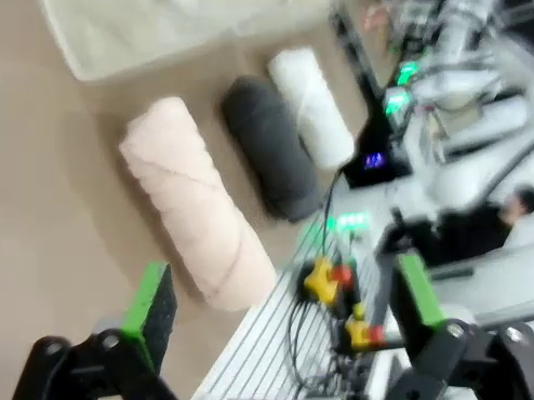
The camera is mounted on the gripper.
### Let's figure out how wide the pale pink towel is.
6.7 cm

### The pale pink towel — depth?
34.8 cm

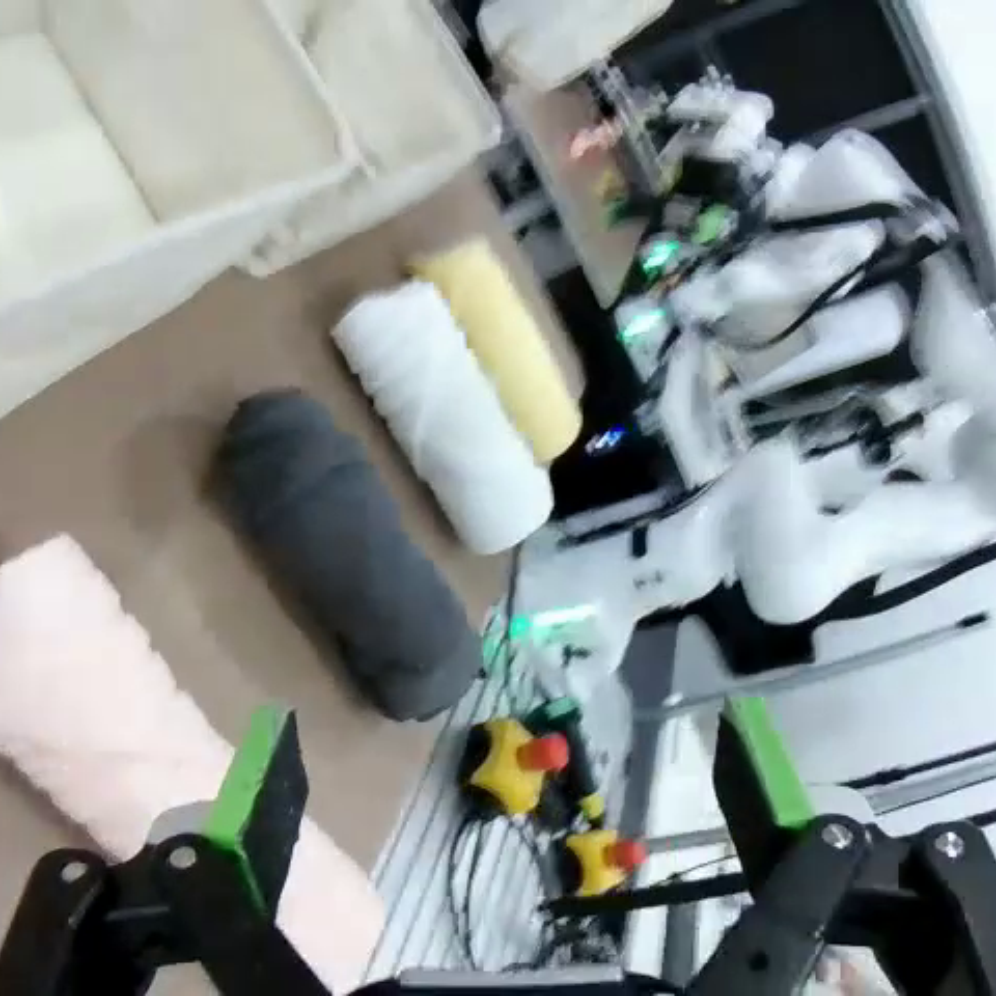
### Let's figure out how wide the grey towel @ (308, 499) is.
6.9 cm

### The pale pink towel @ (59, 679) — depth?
21.2 cm

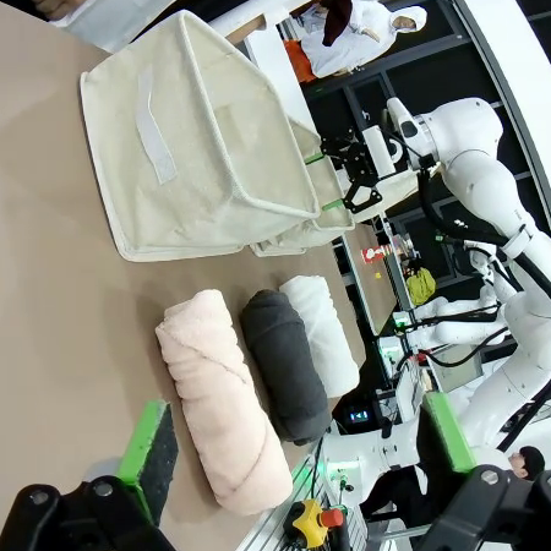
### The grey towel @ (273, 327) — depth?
55.2 cm

